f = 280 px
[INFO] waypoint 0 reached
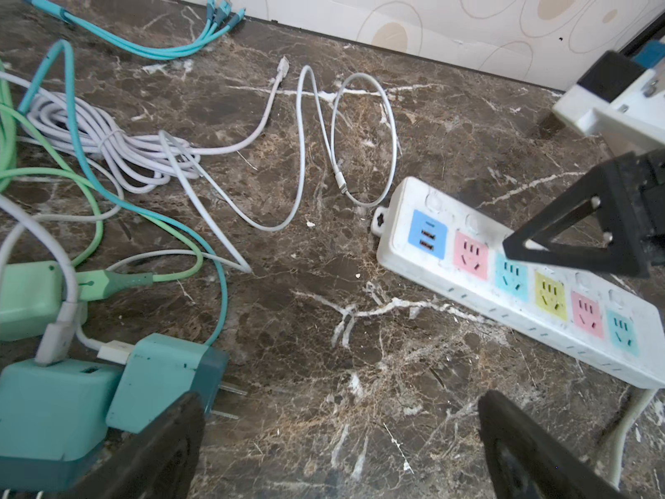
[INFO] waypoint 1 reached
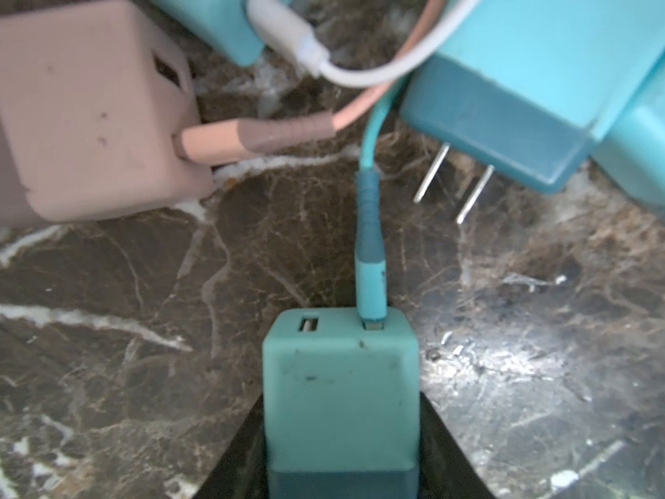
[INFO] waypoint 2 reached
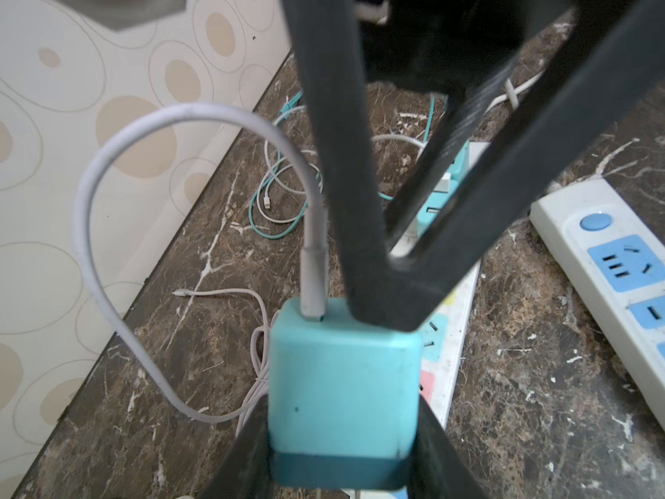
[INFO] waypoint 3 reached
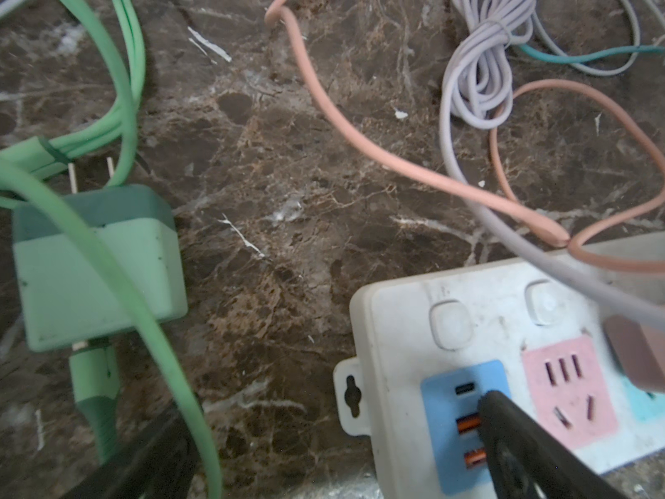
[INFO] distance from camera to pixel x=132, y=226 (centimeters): 9.6
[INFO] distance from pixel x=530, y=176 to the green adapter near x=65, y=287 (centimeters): 21.4
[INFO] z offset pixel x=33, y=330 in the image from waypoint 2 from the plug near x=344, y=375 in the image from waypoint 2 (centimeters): 28.6
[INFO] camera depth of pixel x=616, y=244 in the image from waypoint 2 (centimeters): 19.4
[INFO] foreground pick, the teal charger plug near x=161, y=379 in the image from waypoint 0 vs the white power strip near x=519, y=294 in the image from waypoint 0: teal charger plug
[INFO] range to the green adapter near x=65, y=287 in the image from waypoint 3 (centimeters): 8.9
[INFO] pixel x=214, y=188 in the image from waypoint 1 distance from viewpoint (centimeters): 8.8
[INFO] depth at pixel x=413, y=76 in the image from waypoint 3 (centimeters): 15.9
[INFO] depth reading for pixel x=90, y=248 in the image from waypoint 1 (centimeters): 9.4
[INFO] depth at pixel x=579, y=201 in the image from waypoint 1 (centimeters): 8.4
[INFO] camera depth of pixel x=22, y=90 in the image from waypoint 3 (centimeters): 12.4
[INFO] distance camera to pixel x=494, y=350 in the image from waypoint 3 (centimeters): 10.0
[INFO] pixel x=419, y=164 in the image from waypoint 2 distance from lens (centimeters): 10.4
